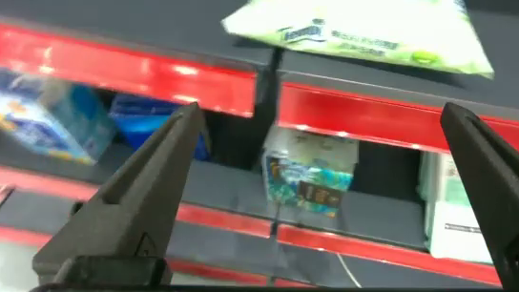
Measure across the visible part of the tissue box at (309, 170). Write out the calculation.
Actual span ≈ 13.5 cm
Edges: (262, 159), (351, 180)
Span in the image = √((351 - 262)² + (180 - 159)²) = 91 px
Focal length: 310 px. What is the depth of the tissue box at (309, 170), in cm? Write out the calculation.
Distance from the camera = focal length · actual span / span in the image = 310 · 13.5 / 91 = 46.0 cm
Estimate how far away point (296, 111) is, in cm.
26.3
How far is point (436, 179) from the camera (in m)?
0.55
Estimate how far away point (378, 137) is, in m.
0.26
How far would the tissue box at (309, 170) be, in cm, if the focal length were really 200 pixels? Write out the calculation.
Distance from the camera = focal length · actual span / span in the image = 200 · 13.5 / 91 = 29.7 cm
